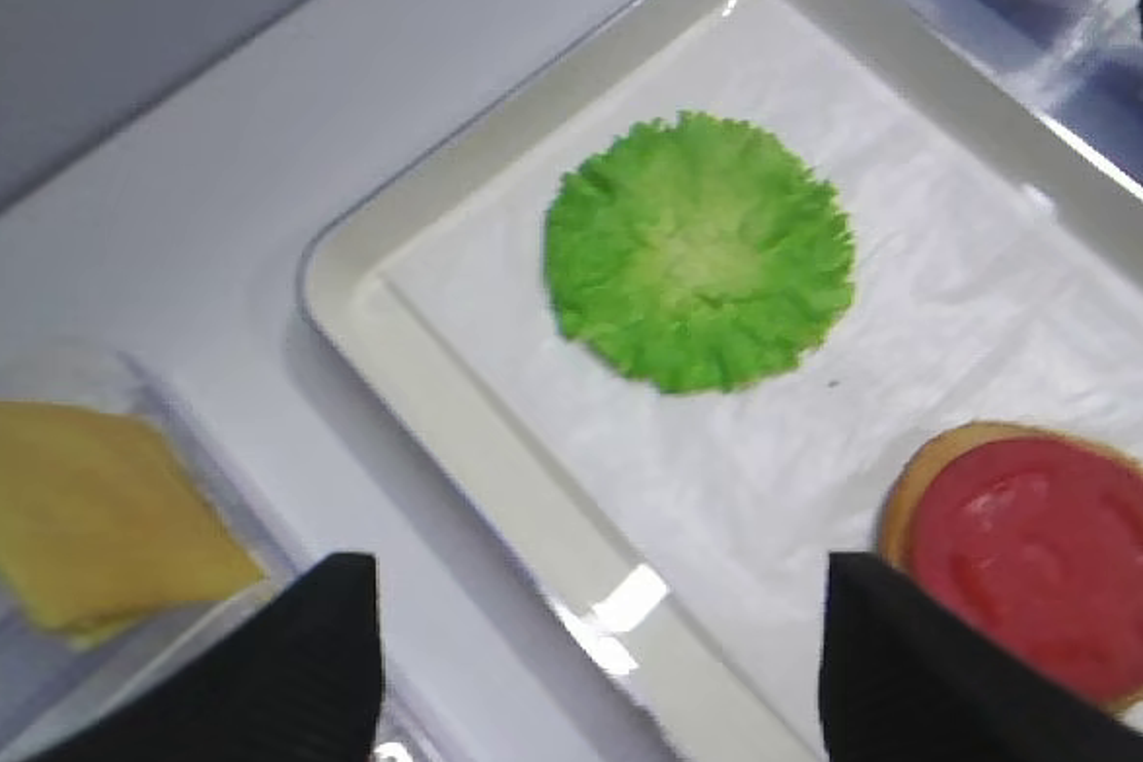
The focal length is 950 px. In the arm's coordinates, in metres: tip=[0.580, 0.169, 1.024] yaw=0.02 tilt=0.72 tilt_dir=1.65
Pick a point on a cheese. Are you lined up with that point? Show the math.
Cheese: at (92, 515)
Going straight down, the gripper lands at: (635, 692)
Gap right in the image ≈ -0.154 m
Gap up in the image ≈ 0.049 m
Image right, in the arm's axes = (cos(yaw), sin(yaw)) = (cos(0.02), sin(0.02)) = (1.000, 0.020)
Image up, in the arm's axes = (-sin(yaw), cos(yaw)) = (-0.020, 1.000)
Move = gap right * image right + gap up * image up = -0.154 * (1.000, 0.020) + 0.049 * (-0.020, 1.000) = (-0.155, 0.046) m
Goal = tip + move = (0.580, 0.169) + (-0.155, 0.046) = (0.425, 0.215) m
Distance to move = sqrt((-0.155)^2 + 0.046^2) = 0.162 m
Lined up (within 0.02 m)? 0.162 >= 0.02, so no
